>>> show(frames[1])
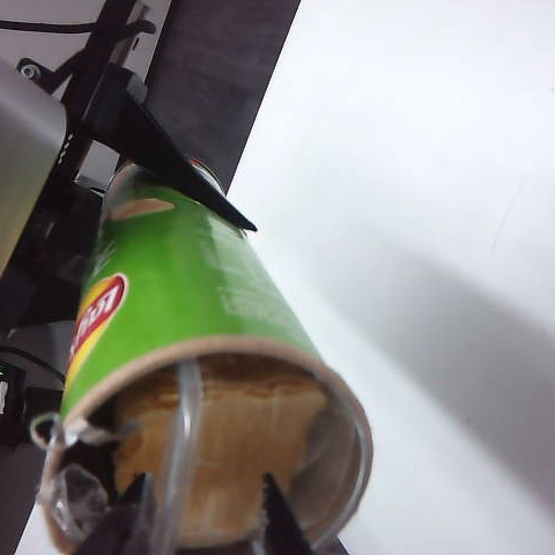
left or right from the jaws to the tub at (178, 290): Left
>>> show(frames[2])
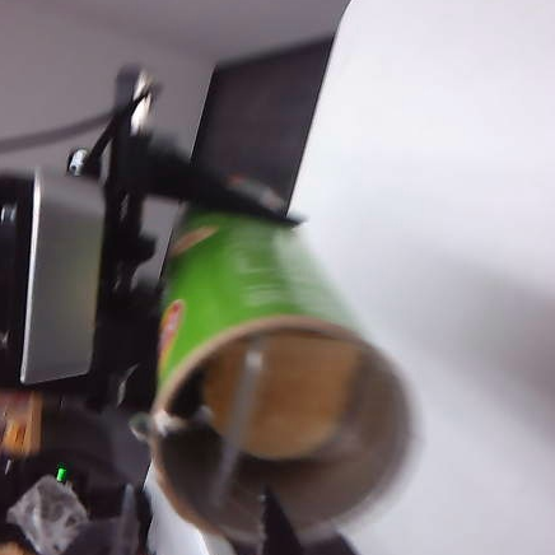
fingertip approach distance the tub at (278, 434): 5.7 cm
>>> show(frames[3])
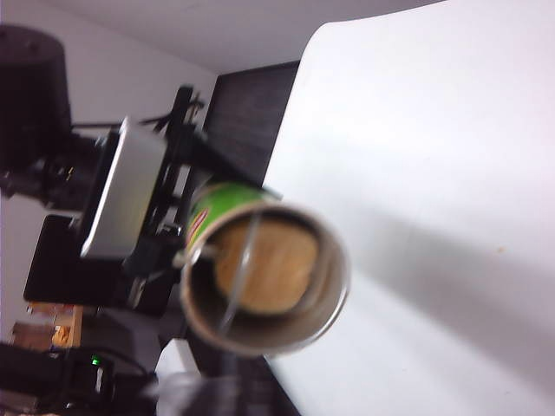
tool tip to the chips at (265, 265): 8.1 cm
